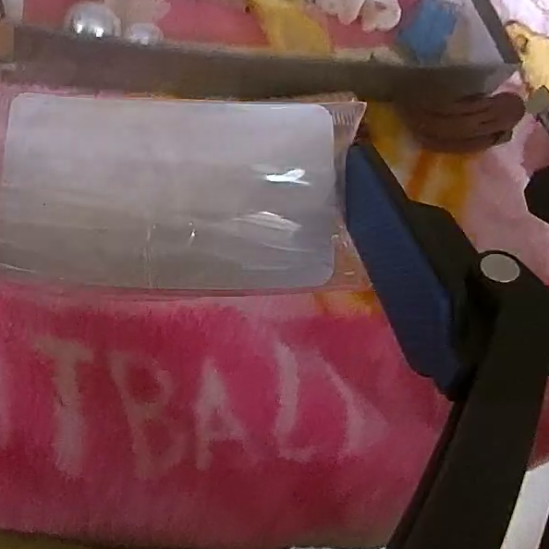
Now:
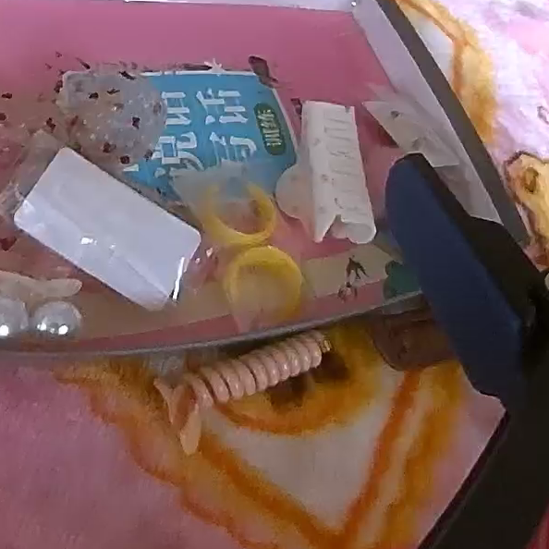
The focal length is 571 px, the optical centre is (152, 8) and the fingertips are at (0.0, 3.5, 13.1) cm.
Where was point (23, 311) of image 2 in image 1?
[118, 23]
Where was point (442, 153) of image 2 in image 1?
out of view
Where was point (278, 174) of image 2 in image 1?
out of view
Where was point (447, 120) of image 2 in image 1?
out of view
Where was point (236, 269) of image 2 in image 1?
[280, 23]
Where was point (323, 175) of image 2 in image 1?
out of view
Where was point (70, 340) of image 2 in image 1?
[153, 47]
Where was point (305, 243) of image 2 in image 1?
[337, 26]
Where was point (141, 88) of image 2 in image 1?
out of view
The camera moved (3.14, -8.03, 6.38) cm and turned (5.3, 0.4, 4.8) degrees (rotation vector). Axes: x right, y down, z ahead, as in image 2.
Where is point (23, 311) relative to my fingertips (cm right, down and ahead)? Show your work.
Same point in image 1: (118, 23)
Lens distortion: too large to triangulate
Estimated depth ≈ 17.9 cm
Right of the camera ≈ -4.6 cm
Down from the camera ≈ 10.8 cm
From the fingertips = (right, down, depth) - fingertips = (-4.6, 10.8, 17.9) - (0.0, 3.5, 13.1) = (-4.6, 7.3, 4.8) cm
If I closed now, would that point be between the fingertips? no
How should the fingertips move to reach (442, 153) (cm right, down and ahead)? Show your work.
Same point in image 1: out of view, so can't triangulate
Estimated depth ≈ 29.3 cm
Right of the camera ≈ 16.8 cm
Down from the camera ≈ 8.5 cm
From the fingertips = (right, down, depth) - fingertips = (16.8, 8.5, 29.3) - (0.0, 3.5, 13.1) = (16.8, 5.0, 16.2) cm
If I closed now, would that point be between the fingertips? no
